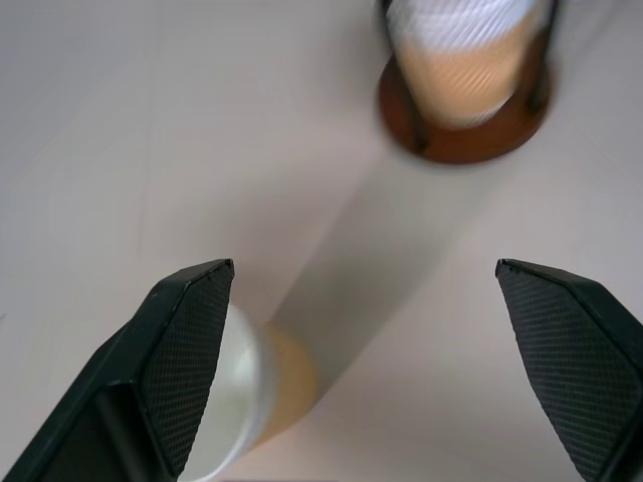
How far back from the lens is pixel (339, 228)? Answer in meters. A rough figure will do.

approx. 0.26 meters

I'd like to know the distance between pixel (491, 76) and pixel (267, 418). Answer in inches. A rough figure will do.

approx. 8 inches

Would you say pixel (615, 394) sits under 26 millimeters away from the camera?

no

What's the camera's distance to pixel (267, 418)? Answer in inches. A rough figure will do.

approx. 6 inches

